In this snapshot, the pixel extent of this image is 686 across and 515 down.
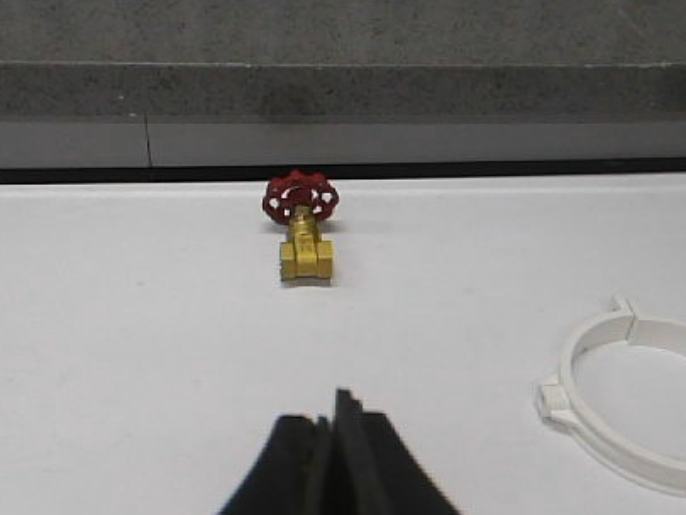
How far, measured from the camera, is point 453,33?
618 millimetres

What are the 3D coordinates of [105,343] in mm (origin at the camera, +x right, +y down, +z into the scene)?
(-139, 50, 485)

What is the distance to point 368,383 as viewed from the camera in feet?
1.548

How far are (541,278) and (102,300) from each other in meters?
0.284

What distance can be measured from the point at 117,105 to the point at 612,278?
0.354 meters

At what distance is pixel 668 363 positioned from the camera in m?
0.498

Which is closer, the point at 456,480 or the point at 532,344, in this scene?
the point at 456,480

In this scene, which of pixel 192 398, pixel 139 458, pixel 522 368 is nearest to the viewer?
pixel 139 458

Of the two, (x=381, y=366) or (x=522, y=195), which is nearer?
(x=381, y=366)

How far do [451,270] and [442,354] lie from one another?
81 millimetres

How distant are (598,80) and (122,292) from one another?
0.358 meters

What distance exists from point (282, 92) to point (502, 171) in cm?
18.9

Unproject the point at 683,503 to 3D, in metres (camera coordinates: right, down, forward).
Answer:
(0.170, 0.123, 0.418)

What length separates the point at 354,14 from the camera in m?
0.638

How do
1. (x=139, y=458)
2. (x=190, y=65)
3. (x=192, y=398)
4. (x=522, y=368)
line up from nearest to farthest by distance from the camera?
1. (x=139, y=458)
2. (x=192, y=398)
3. (x=522, y=368)
4. (x=190, y=65)

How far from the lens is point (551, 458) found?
0.437m

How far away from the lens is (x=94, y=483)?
40.8 centimetres

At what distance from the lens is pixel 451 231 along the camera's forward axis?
590 millimetres

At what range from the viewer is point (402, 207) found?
61.0 cm

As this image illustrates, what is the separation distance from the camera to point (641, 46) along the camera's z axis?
60.5 cm

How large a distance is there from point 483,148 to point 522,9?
0.112 metres

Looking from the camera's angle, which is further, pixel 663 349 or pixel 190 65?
pixel 190 65

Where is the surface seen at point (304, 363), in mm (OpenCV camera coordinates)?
(-23, 62, 482)
